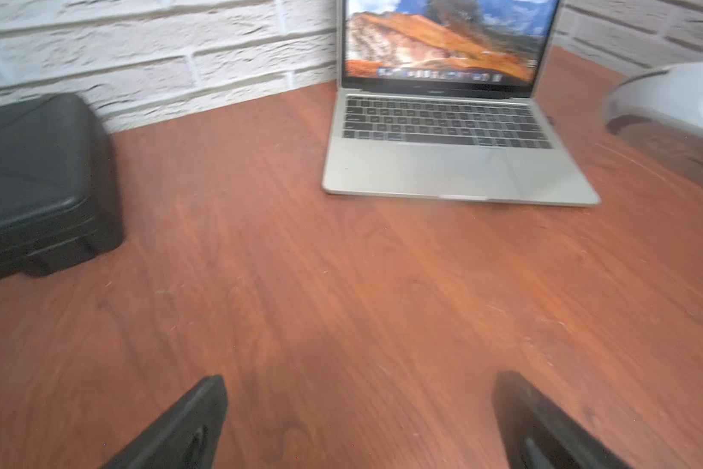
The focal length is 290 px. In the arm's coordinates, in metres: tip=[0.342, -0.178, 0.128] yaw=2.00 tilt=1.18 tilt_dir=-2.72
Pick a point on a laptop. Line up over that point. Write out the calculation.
Laptop: pixel (441, 128)
Going straight down, the gripper lands at: (358, 433)
Error right in the picture: about 0.109 m
Error up in the picture: about 0.318 m
Picture right, in the arm's axes = (cos(yaw), sin(yaw)) = (cos(2.00), sin(2.00)) = (-0.416, 0.909)
Picture up, in the arm's axes = (-sin(yaw), cos(yaw)) = (-0.909, -0.416)
Move = error right * picture right + error up * picture up = 0.109 * (-0.416, 0.909) + 0.318 * (-0.909, -0.416) = (-0.334, -0.033) m
Goal = tip + move = (0.342, -0.178) + (-0.334, -0.033) = (0.008, -0.211) m
Length of the move = sqrt((-0.334)^2 + (-0.033)^2) = 0.336 m
Lined up to begin with (within 0.02 m)? 0.336 >= 0.02, so no
